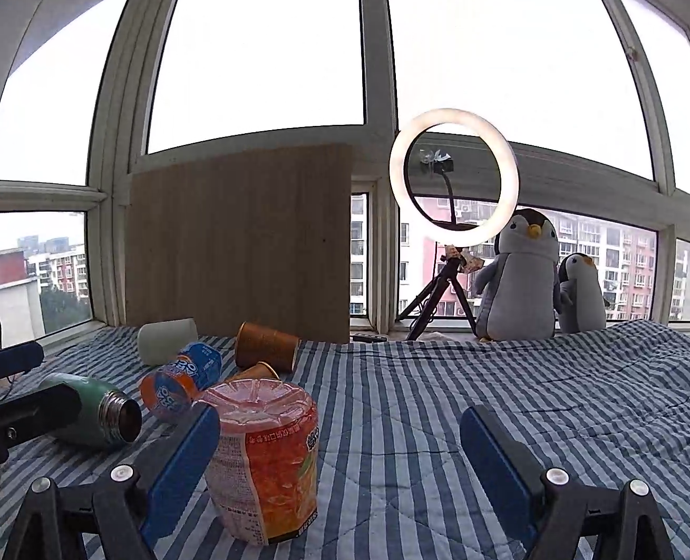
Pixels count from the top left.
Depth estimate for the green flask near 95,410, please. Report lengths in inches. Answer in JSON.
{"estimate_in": 9}
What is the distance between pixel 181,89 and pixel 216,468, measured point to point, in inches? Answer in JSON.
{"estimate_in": 36}
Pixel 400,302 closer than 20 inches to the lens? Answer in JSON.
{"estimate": false}
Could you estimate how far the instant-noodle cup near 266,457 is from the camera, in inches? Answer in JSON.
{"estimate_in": 6}
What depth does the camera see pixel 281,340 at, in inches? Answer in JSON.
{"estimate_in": 18}
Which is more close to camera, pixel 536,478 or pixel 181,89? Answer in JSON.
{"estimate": "pixel 536,478"}
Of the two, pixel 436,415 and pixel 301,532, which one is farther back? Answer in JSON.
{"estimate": "pixel 436,415"}
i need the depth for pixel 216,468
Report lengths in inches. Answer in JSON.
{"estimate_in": 6}
